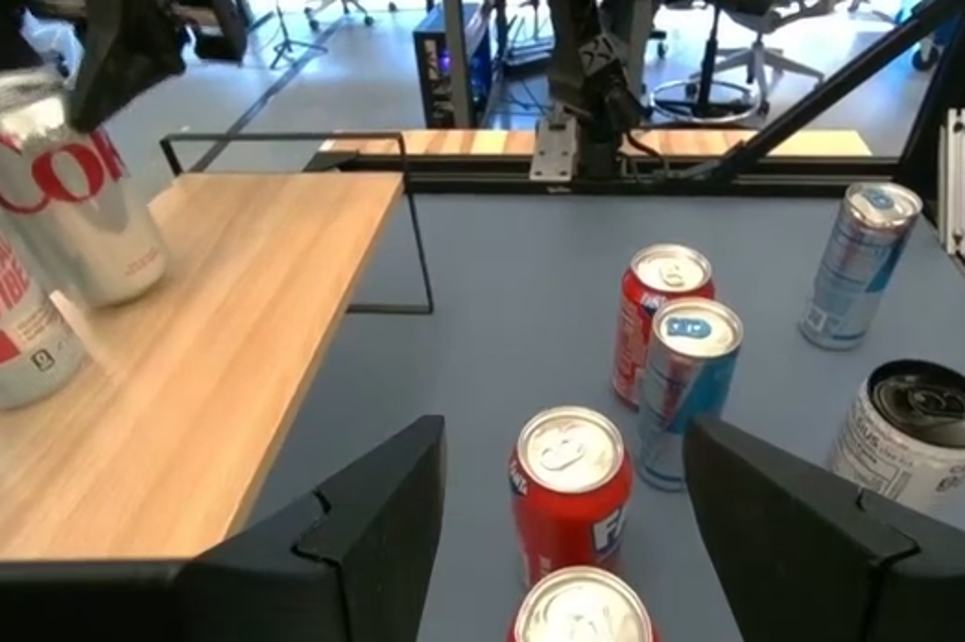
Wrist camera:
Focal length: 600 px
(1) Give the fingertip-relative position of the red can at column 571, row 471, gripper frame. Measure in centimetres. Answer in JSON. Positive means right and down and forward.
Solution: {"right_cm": 2.0, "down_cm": 11.2, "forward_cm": 16.5}
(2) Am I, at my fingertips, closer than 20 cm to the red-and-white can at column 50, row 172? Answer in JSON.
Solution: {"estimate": false}
